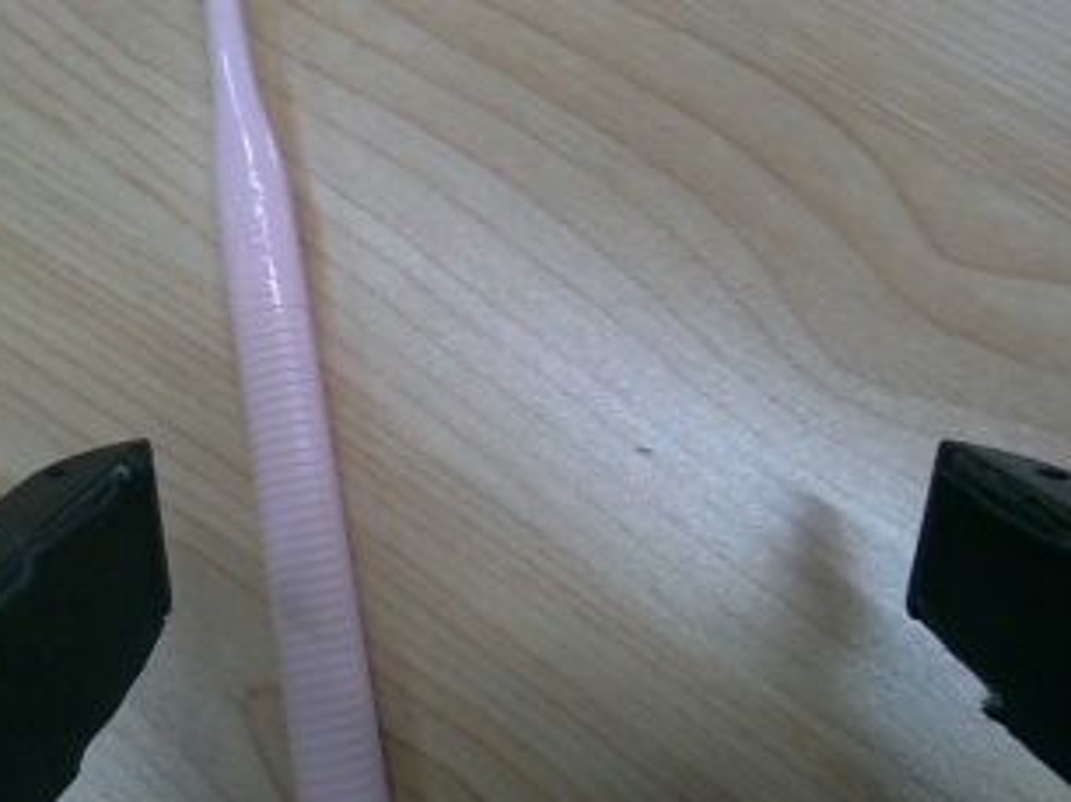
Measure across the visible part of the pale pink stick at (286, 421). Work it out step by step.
True size ≈ 1.2 cm
Edge pixels: (249, 427), (325, 415)
Size in the image = sqrt((325 - 249)^2 + (427 - 415)^2) = 77 px
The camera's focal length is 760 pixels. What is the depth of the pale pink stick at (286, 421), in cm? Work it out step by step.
Depth = focal length * true size / size in the image = 760 * 1.2 / 77 = 11.8 cm
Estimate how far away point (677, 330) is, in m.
0.12
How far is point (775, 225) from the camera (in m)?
0.12
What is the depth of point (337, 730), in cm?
11.0
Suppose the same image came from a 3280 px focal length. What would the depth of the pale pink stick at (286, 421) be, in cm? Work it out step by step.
Depth = focal length * true size / size in the image = 3280 * 1.2 / 77 = 51.1 cm
